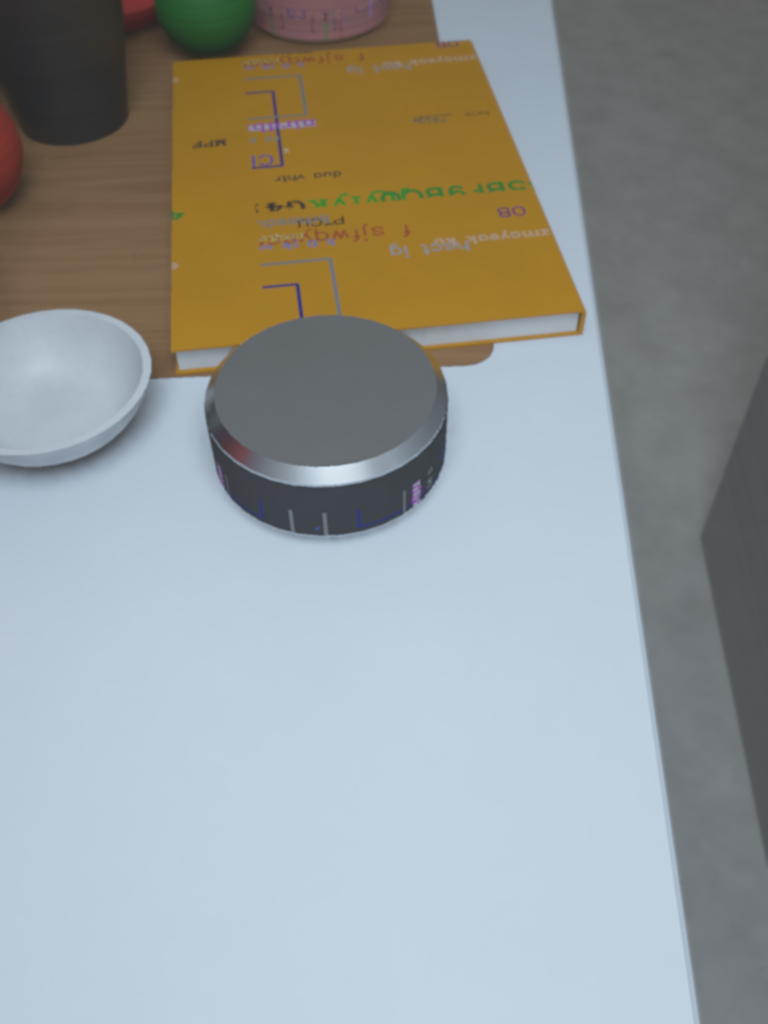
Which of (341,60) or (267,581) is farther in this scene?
(341,60)

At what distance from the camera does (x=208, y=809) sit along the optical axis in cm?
27.9

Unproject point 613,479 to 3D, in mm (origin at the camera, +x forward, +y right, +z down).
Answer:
(358, 83, -12)

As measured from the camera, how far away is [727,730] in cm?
101.5

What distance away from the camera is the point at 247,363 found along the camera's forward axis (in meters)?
0.349

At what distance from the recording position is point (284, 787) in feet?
0.928

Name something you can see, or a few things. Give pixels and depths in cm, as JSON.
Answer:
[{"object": "bowl", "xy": [67, 384], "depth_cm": 38.8}, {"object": "can", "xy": [327, 425], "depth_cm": 32.8}]

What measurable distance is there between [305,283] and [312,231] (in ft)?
0.123

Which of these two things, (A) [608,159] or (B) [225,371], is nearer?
(B) [225,371]

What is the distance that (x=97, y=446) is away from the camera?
1.151 ft

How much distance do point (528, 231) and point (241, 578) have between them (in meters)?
0.212

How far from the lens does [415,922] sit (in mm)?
258

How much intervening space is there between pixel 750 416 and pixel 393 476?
0.783 m

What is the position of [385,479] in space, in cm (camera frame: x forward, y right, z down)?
(32.2, 0.0, -1.1)

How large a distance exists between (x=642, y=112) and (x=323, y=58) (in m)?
1.470

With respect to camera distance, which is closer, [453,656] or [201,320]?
[453,656]

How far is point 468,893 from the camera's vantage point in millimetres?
263

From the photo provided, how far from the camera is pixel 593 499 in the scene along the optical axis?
0.352 metres
